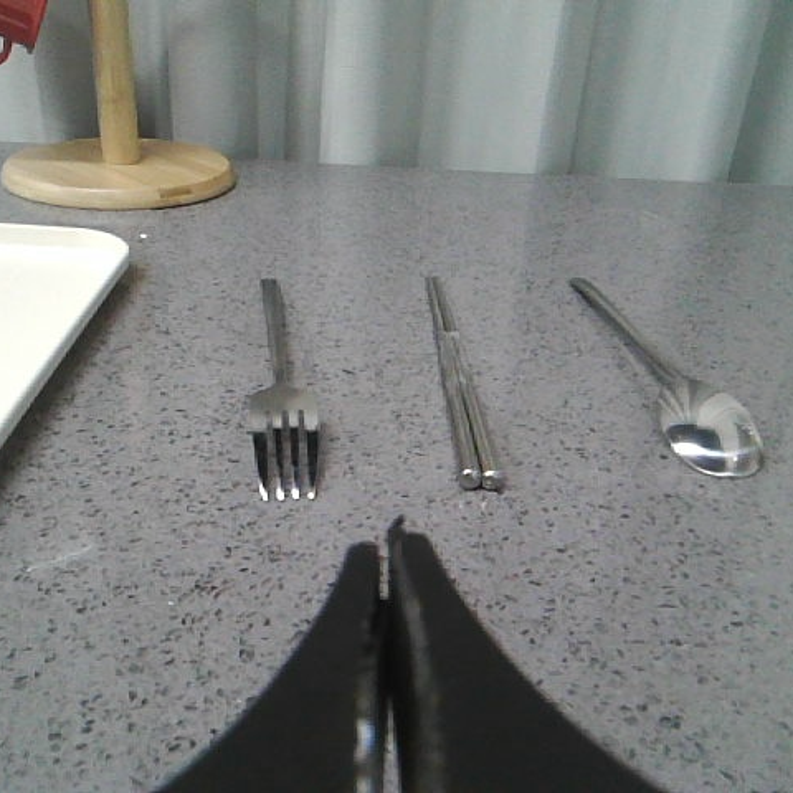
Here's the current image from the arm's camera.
> Would the test x > width / 2 evaluate to true for the fork handle at 271,289?
no
> If the photo were rotated a quarter turn counterclockwise, would the fork handle at 271,289 end up nearer the top or bottom?
bottom
